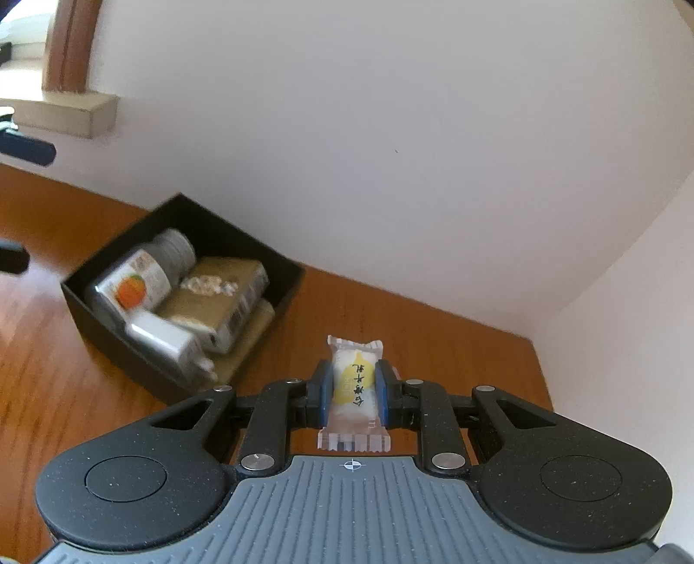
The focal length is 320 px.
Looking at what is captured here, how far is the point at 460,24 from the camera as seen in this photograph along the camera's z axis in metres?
0.164

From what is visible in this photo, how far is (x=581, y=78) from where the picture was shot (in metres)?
0.179

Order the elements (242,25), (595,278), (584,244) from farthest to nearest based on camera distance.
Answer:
(595,278) > (584,244) > (242,25)

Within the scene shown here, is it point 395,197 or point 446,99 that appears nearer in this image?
point 446,99

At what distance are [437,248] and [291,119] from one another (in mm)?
184

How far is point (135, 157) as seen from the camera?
22.7 cm

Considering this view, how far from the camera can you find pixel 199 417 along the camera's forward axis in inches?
2.89

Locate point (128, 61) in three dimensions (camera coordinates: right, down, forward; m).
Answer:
(-0.183, -0.181, 0.162)

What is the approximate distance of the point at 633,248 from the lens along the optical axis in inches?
11.91

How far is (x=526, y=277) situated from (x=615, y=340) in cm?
14.7

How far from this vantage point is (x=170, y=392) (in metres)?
0.155

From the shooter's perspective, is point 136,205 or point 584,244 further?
point 584,244

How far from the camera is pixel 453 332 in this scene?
36.0 cm

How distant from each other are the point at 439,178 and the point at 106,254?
10.38 inches

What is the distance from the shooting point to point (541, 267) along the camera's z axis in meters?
0.334

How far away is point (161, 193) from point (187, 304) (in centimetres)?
13.9

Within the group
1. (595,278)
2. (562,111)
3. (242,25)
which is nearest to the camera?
(242,25)

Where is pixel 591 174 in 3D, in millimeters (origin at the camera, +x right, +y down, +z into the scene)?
(231, -113, 245)

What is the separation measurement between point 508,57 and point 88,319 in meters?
0.335

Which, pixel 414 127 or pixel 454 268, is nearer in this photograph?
pixel 414 127

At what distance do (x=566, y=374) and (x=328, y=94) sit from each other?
1.393 ft

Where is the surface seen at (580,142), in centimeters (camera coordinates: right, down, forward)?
(20.4, -13.3, 22.3)

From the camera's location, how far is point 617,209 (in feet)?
0.890
